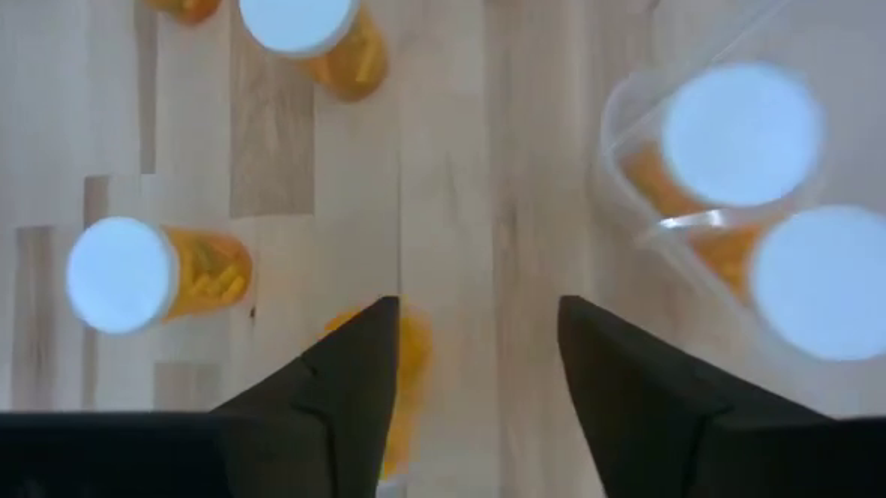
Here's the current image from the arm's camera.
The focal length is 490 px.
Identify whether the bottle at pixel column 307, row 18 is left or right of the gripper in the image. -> Left
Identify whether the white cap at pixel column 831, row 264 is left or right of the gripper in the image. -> Right
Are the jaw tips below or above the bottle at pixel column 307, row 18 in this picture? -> Below
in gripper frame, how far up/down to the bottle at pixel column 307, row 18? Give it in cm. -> Up 6.6cm
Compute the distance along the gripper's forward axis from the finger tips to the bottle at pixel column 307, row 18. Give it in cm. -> About 9.9cm
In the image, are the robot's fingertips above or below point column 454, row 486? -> Above
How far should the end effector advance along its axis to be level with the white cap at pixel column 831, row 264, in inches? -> About 1.3in
